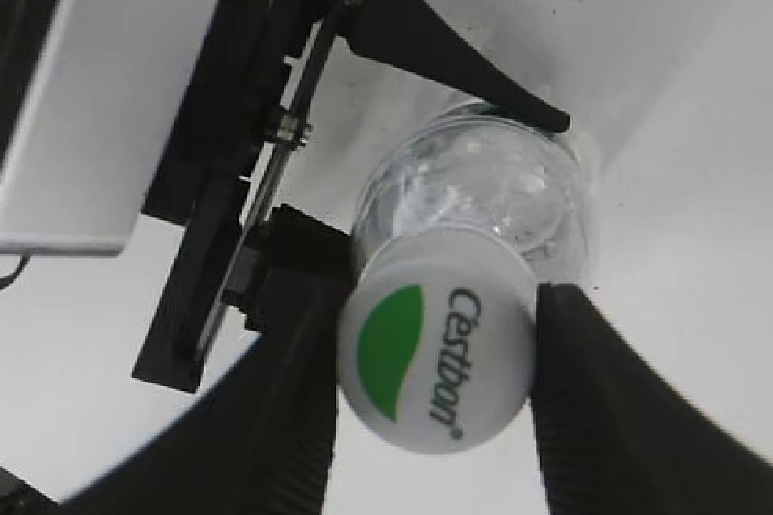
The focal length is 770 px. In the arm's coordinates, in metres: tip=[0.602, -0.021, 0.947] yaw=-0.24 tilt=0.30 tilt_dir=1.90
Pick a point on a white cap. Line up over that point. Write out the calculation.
White cap: pixel (435, 360)
Where the gripper would land: (439, 343)
Error right in the picture ≈ 0.001 m
Error up in the picture ≈ 0.000 m
Picture right, in the arm's axes = (cos(yaw), sin(yaw)) = (cos(-0.24), sin(-0.24)) = (0.971, -0.238)
Picture up, in the arm's axes = (-sin(yaw), cos(yaw)) = (0.238, 0.971)
Move = error right · picture right + error up · picture up = 0.001 · (0.971, -0.238) + 0.000 · (0.238, 0.971) = (0.001, 0.000) m
New position = tip + move = (0.602, -0.021) + (0.001, 0.000) = (0.603, -0.021) m
Distance to move = √(0.001² + 0.000²) = 0.001 m
Already lined up (within 0.02 m)? 0.001 < 0.02, so yes
